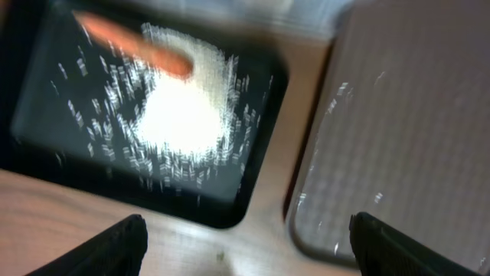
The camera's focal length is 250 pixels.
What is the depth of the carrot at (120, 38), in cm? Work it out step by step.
True size: about 13.2 cm
Edge pixels: (77, 21), (192, 69)
Apparent size = sqrt((192 - 77)^2 + (69 - 21)^2) = 125 px
Depth = focal length * true size / apparent size = 250 * 13.2 / 125 = 26.4 cm
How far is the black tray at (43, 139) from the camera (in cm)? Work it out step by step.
True size: about 20.3 cm
Edge pixels: (107, 195), (156, 16)
Apparent size = sqrt((156 - 107)^2 + (195 - 16)^2) = 186 px
Depth = focal length * true size / apparent size = 250 * 20.3 / 186 = 27.3 cm
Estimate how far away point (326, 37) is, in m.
0.285
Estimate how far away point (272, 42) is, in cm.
28.1
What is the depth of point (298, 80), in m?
0.287
